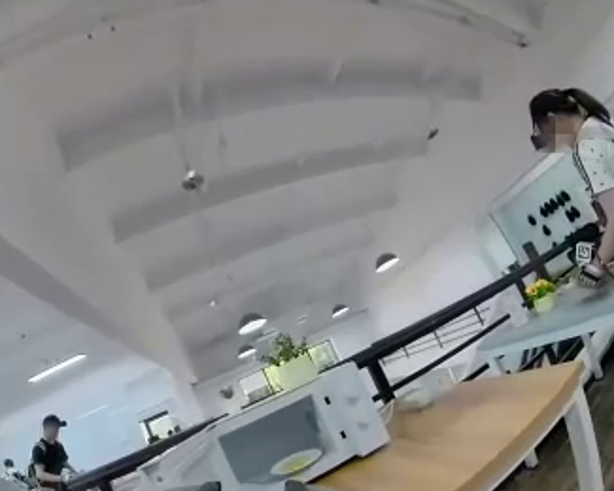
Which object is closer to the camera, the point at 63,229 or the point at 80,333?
the point at 63,229

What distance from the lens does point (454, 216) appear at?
5.402m

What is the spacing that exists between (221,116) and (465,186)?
4.311 m

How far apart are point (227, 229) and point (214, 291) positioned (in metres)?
1.427

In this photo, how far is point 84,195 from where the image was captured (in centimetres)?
247.0

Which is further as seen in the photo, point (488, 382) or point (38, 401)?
point (38, 401)

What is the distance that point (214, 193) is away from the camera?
3.631m

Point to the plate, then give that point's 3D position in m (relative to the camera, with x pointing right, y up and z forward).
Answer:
(295, 465), at (-0.010, -0.557, 0.589)

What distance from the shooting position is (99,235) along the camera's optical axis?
264.8cm

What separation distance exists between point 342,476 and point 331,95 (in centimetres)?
355.1

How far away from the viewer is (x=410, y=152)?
503.5 cm

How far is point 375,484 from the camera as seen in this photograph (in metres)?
0.452

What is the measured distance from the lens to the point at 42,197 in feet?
4.948

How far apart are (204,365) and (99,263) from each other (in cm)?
410.1

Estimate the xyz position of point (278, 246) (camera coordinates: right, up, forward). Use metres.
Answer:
(-0.496, -0.006, 5.171)

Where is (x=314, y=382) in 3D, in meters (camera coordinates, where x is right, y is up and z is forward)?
(0.029, -0.354, 0.694)

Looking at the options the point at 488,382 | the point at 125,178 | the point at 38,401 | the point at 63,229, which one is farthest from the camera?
the point at 38,401

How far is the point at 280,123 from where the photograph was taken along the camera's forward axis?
3288mm
